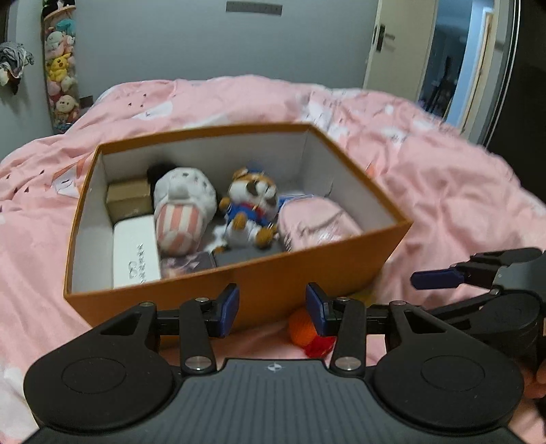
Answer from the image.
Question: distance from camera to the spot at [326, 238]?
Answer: roughly 0.272 m

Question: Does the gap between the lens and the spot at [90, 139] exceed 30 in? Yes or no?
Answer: no

